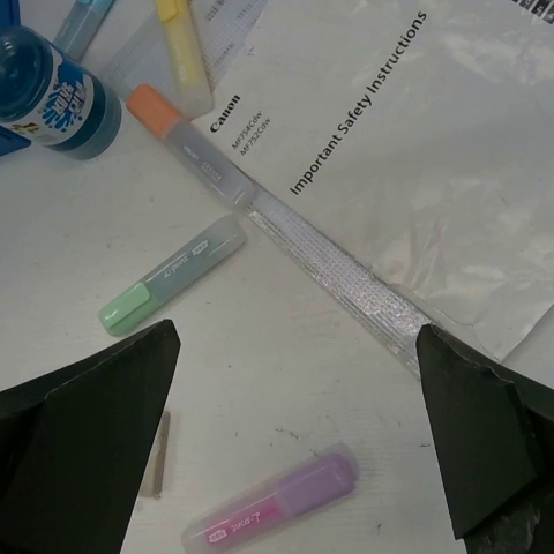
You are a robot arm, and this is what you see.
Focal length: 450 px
Suppose the pink highlighter @ (x=276, y=499) gets packed so it sits right over the bagged booklet @ (x=465, y=150). In the photo, does the pink highlighter @ (x=276, y=499) move left or right?
Right
If paint floods the photo upward from the bottom, does the bagged booklet @ (x=465, y=150) stay clear of it longer than the pink highlighter @ (x=276, y=499)?
Yes
As the camera sees it, on which side, left or right, is the pink highlighter @ (x=276, y=499) free to be touched without a sideways swipe also catching the bagged booklet @ (x=465, y=150)?
Left
